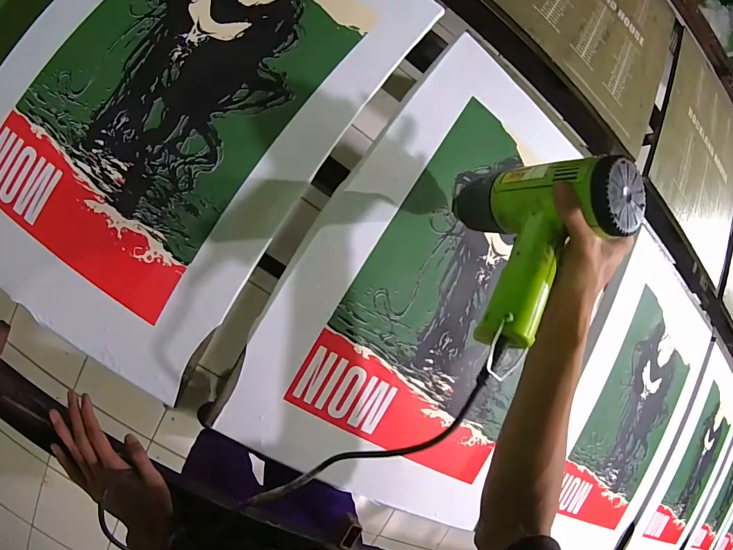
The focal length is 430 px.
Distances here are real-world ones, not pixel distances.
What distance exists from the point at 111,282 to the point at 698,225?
1.15 meters

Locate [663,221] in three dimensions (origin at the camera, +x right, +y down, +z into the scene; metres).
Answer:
(0.675, -0.132, 0.801)

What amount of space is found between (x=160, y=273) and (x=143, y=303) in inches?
1.52

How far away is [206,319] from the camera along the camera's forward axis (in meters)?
0.44

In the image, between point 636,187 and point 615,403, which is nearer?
point 636,187

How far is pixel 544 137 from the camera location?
60.6cm

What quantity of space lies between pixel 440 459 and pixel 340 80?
529 mm

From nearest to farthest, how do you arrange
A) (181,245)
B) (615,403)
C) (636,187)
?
(636,187) → (181,245) → (615,403)

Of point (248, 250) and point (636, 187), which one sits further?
point (248, 250)

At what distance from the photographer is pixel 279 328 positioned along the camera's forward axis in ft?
1.58

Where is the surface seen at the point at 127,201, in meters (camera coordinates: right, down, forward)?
(-0.266, -0.082, 0.413)

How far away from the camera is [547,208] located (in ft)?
1.13

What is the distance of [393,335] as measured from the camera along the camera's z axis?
1.735 feet

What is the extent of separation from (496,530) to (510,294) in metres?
0.25

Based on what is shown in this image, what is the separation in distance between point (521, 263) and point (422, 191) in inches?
9.06

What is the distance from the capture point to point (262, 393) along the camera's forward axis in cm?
47.6

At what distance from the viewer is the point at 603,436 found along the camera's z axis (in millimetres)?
682

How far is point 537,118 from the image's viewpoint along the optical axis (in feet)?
1.97

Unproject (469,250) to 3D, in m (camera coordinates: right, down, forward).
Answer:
(0.137, -0.034, 0.558)

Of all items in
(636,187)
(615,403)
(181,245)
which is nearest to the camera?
(636,187)

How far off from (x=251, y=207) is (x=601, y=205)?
1.154 feet

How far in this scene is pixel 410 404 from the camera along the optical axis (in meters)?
0.54
